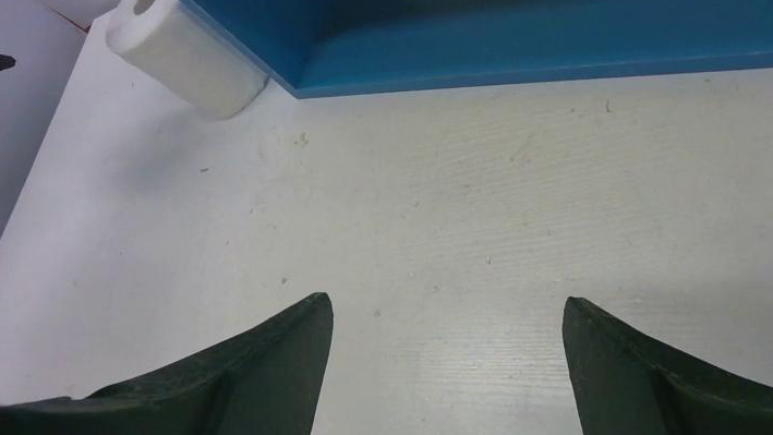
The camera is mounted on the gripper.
how far forward must the claw go to be level with the white paper towel roll at pixel [155, 36]
A rough figure will do. Tell me briefly.
Answer:
The white paper towel roll at pixel [155, 36]: 12 in.
On which side, left or right, of the fingers is the white paper towel roll at pixel [155, 36]? Tell me briefly.
Answer:
Going by the photo, left.
